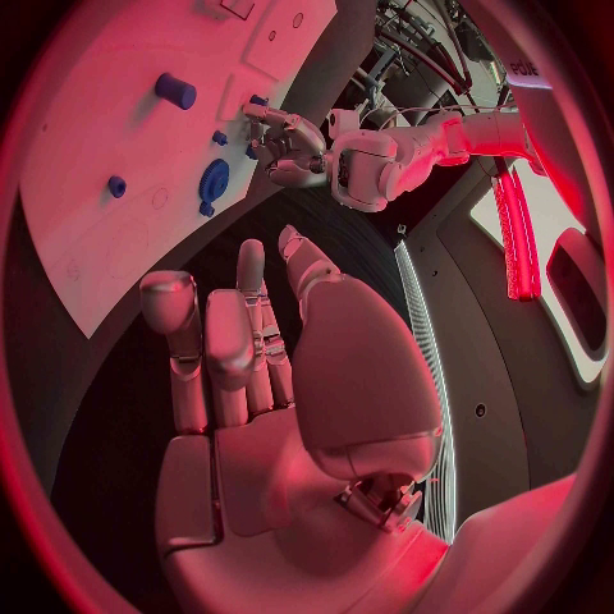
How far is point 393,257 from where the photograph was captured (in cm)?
248.2

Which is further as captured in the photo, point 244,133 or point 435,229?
point 435,229

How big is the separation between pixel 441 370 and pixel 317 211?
1678 mm

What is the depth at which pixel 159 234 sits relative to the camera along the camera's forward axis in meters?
0.183

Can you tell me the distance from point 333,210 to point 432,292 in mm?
1410

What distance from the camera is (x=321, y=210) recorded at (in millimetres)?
1705

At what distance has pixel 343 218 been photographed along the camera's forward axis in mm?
1979

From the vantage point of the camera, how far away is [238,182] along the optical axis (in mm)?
315

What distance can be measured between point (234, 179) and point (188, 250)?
147mm

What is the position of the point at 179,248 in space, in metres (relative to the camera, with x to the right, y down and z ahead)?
(-0.225, -0.086, 0.263)

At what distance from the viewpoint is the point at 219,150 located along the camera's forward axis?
0.199 meters

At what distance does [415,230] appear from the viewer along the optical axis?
8.076ft

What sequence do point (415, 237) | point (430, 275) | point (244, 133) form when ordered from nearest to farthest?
point (244, 133) → point (430, 275) → point (415, 237)

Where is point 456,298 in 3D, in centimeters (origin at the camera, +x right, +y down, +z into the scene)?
(156.3, -6.8, 133.8)

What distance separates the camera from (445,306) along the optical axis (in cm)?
142.5

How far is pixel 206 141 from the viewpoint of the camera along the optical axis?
164 millimetres

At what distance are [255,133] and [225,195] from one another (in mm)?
125

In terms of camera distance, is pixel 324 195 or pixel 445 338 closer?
pixel 445 338

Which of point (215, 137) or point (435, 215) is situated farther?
point (435, 215)

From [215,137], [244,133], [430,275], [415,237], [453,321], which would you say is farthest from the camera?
[415,237]

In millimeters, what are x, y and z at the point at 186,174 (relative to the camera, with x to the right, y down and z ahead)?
(-151, -138, 169)

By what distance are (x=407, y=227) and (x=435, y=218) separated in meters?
0.525

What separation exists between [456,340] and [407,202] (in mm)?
2070
